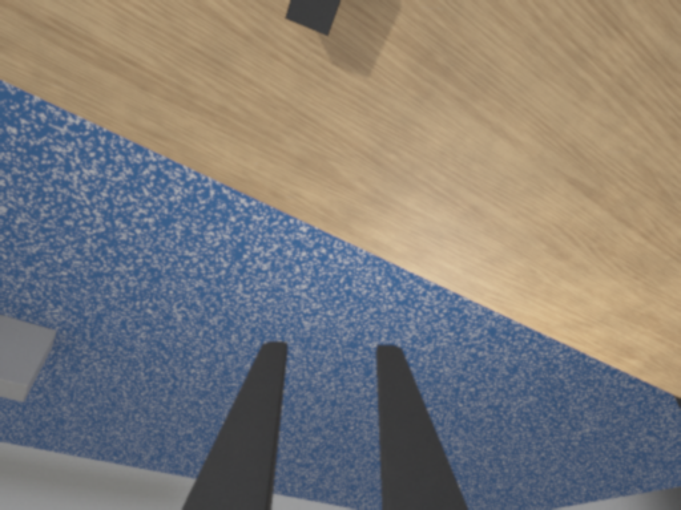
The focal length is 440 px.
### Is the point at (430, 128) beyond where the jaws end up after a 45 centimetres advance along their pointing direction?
no

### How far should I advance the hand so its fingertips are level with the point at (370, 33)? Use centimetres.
33.8 centimetres

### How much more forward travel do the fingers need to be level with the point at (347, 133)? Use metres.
0.344 metres

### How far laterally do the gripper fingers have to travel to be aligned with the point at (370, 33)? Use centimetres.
right by 2.4 centimetres

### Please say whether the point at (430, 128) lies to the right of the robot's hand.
yes

